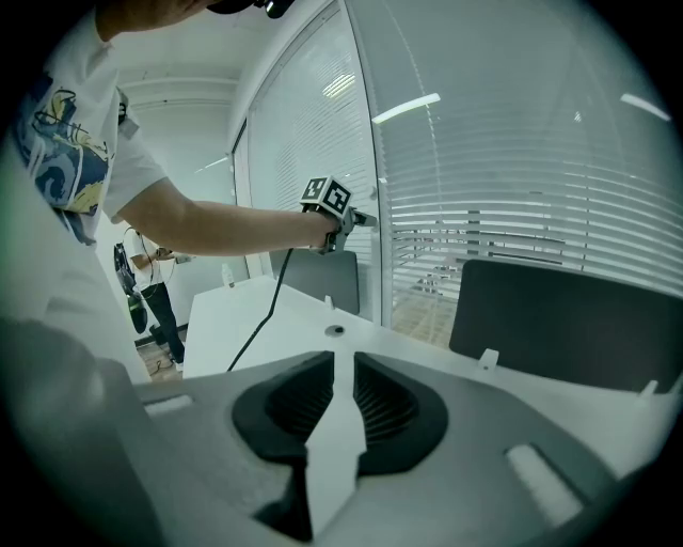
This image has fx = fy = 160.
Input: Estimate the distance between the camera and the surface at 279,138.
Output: Looks like 714 mm.
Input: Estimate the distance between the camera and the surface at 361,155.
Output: Looks like 424 mm.
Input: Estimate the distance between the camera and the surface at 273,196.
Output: Looks like 875 mm.
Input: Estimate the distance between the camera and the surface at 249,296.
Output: Looks like 859 mm.
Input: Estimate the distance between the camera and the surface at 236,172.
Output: Looks like 1491 mm.
